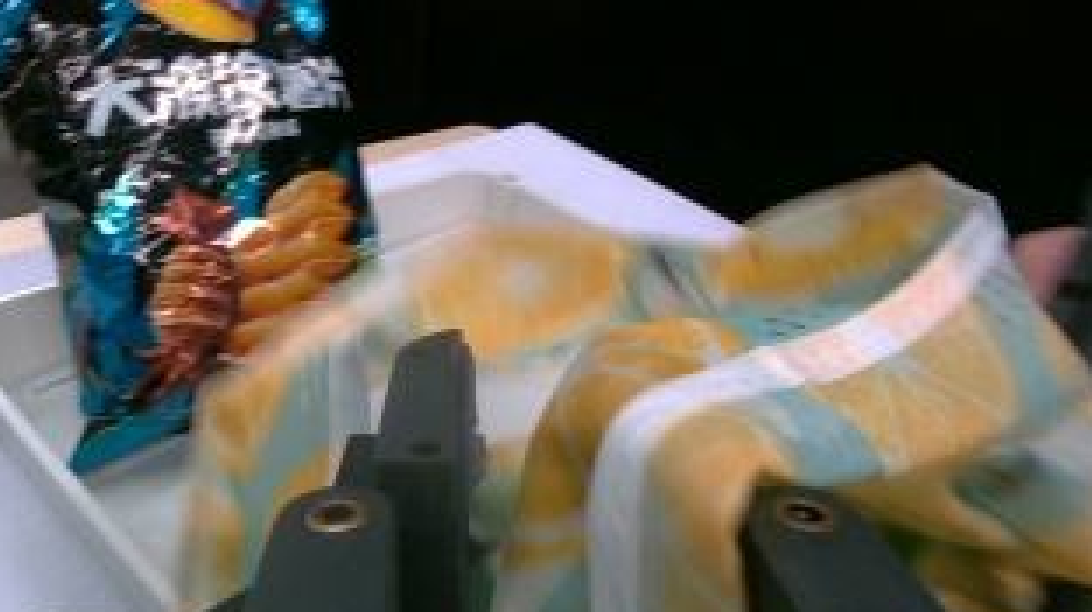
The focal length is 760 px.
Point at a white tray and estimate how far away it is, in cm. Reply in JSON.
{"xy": [586, 187], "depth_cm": 57.9}
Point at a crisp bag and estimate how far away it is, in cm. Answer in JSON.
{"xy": [131, 40], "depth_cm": 25.4}
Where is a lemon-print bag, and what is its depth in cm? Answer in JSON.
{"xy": [684, 361], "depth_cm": 9.6}
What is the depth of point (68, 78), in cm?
24.7
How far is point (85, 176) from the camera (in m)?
0.246
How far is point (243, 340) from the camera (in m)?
0.272
